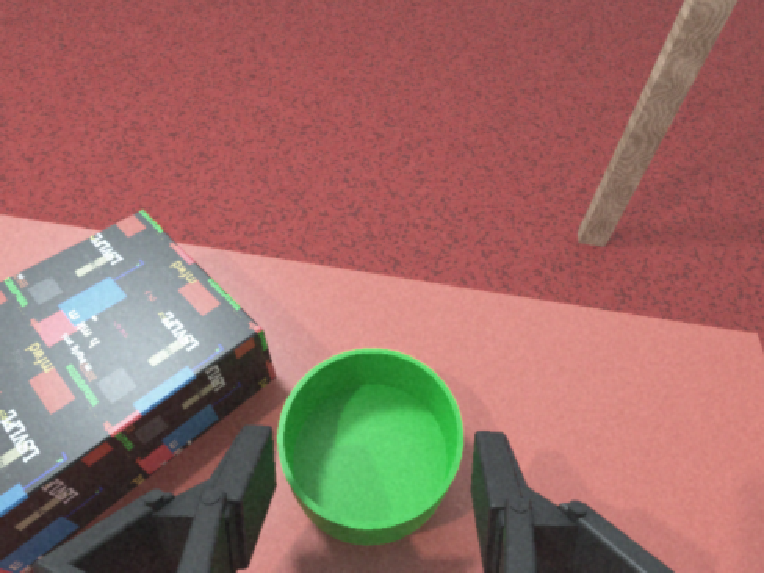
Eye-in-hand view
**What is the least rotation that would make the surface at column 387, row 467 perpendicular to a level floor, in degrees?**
About 90 deg

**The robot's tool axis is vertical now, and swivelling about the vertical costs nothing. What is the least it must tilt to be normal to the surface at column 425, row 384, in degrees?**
About 88 deg

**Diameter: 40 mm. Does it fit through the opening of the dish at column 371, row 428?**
Yes

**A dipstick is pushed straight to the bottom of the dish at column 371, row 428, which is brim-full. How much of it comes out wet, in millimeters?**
About 26 mm

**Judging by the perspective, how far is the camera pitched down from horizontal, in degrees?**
About 52 deg

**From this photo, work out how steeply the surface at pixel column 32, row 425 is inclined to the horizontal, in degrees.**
About 0 deg

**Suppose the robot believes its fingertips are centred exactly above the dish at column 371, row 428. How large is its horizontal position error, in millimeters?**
About 15 mm

